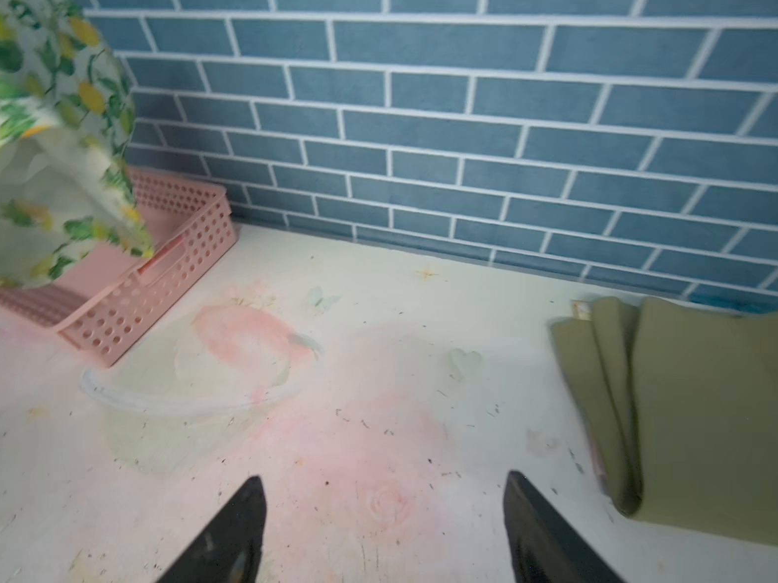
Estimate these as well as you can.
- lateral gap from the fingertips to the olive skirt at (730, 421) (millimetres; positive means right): +288
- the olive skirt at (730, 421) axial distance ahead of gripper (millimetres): 137
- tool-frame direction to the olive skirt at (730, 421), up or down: down
